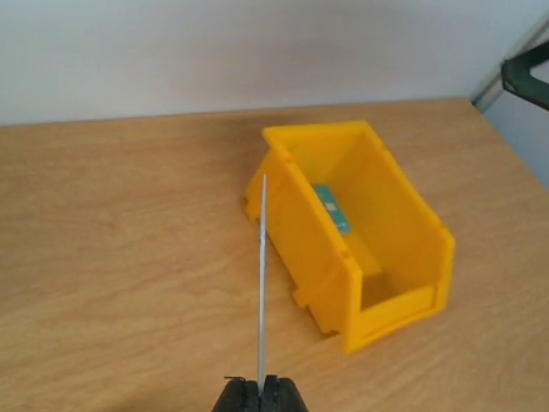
**Tell me the distance from the camera to the surface at <200, 73>. Use cm. Answer in a sentence.**
In this image, the depth of the surface at <200, 73> is roughly 45.5 cm.

**Estimate depth: the small yellow bin at <362, 235>. Use cm. Answer in a sentence.**
From where the picture was taken, the small yellow bin at <362, 235> is about 47.2 cm away.

**depth from camera for the surface at <423, 112>
Use cm. Answer in a sentence.**
The distance between the camera and the surface at <423, 112> comes out to 69.0 cm.

**I'd like to know the distance between the small yellow bin at <362, 235> and the surface at <200, 73>. Use cm. Answer in a sentence.**
The straight-line distance between the small yellow bin at <362, 235> and the surface at <200, 73> is 21.4 cm.

**I'd like the distance from the camera to the surface at <393, 123>. Use cm. Answer in a sentence.**
The estimated depth of the surface at <393, 123> from the camera is 63.8 cm.

**depth check: the surface at <243, 165> beyond the surface at <447, 4>? Yes or no?**
no

**What is the direct line distance between the surface at <393, 123> and the surface at <447, 4>? Use cm. Answer in a sentence.**
The Euclidean distance from the surface at <393, 123> to the surface at <447, 4> measures 14.7 cm.

